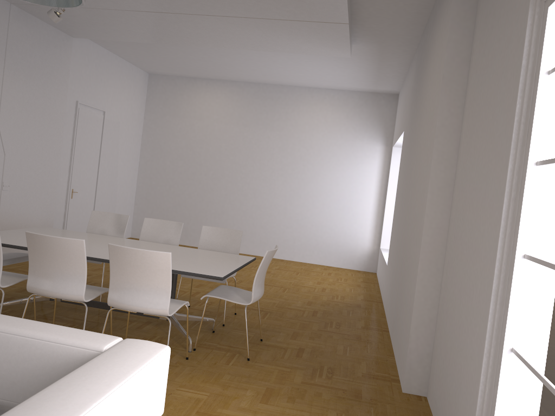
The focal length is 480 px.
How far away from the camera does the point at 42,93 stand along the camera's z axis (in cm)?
671

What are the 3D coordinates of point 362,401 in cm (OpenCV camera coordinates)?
(61, 147, 346)

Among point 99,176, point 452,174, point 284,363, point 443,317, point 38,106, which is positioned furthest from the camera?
point 99,176

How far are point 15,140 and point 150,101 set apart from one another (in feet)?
13.6

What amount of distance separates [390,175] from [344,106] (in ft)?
5.36

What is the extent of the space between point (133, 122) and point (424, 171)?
7182 millimetres

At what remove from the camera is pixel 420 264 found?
3687 millimetres

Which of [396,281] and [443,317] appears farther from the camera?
[396,281]

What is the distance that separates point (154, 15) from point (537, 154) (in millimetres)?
4944

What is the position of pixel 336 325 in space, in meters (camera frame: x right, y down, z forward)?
(0.66, 1.43, 5.35)

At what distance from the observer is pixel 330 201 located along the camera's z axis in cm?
954

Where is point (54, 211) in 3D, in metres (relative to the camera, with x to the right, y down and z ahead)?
(-3.39, 0.21, 7.31)

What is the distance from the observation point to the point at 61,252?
348 cm

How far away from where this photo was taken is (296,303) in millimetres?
6185

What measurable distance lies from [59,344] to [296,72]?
742 centimetres

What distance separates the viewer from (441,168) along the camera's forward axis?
366 centimetres

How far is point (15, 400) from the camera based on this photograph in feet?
5.44

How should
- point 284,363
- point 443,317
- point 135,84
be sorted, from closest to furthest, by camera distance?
point 443,317 → point 284,363 → point 135,84

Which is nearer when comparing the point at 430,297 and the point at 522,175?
the point at 522,175

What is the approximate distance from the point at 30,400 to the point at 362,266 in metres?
8.57

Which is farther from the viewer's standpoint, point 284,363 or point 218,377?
point 284,363

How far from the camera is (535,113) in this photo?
2.08 m

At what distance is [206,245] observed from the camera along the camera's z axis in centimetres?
536
